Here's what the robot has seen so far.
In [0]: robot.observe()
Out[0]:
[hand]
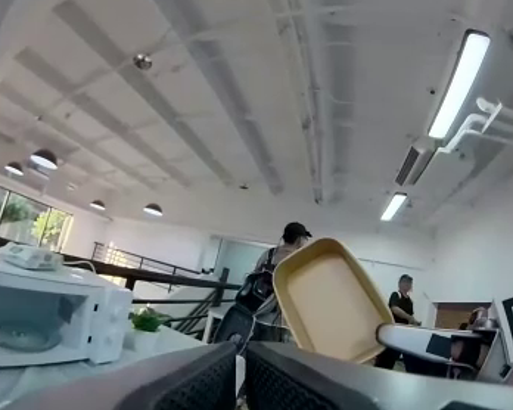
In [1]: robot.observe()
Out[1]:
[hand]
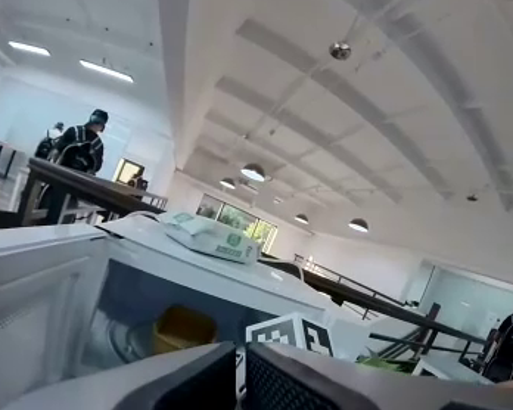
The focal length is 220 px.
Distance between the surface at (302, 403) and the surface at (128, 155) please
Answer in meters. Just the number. 5.51
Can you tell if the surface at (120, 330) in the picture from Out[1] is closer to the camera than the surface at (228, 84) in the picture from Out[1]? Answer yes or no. Yes
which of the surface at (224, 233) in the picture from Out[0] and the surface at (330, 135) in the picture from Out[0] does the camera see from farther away surface at (224, 233) in the picture from Out[0]
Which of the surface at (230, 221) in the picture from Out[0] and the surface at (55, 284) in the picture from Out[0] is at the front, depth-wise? surface at (55, 284) in the picture from Out[0]
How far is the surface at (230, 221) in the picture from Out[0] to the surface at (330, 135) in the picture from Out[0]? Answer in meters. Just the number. 3.47
